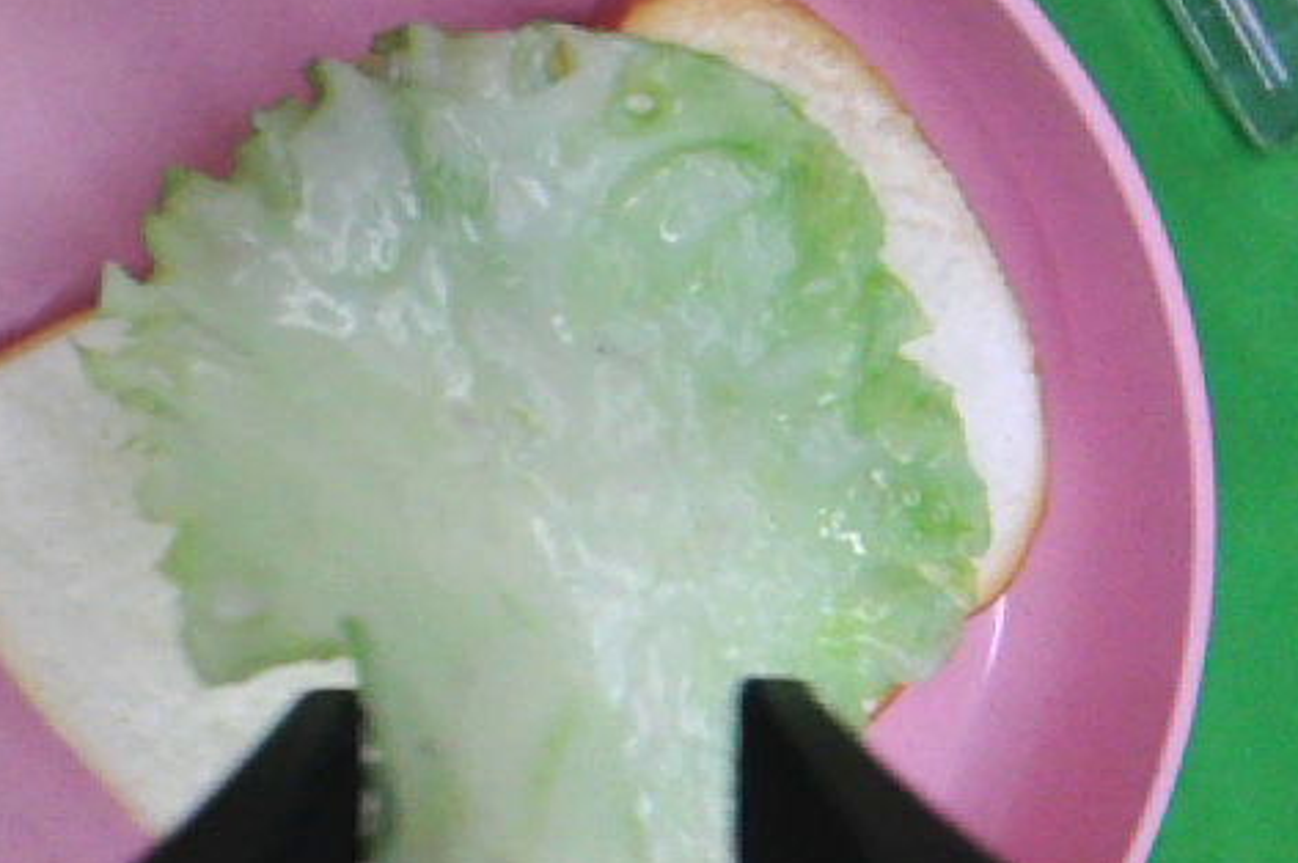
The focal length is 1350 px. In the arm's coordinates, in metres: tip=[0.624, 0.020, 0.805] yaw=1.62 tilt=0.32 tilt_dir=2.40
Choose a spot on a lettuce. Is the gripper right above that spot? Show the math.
Lettuce: pixel (529, 402)
Going straight down, the gripper lands at: (492, 696)
Error right in the picture ≈ 0.009 m
Error up in the picture ≈ 0.028 m
Picture right, in the arm's axes = (cos(yaw), sin(yaw)) = (cos(1.62), sin(1.62)) = (-0.049, 0.999)
Picture up, in the arm's axes = (-sin(yaw), cos(yaw)) = (-0.999, -0.049)
Move = error right × picture right + error up × picture up = 0.009 × (-0.049, 0.999) + 0.028 × (-0.999, -0.049) = (-0.028, 0.008) m
Goal = tip + move = (0.624, 0.020) + (-0.028, 0.008) = (0.596, 0.028) m
Distance to move = √((-0.028)² + 0.008²) = 0.029 m
Lined up (within 0.02 m)? 0.029 ≥ 0.02, so no
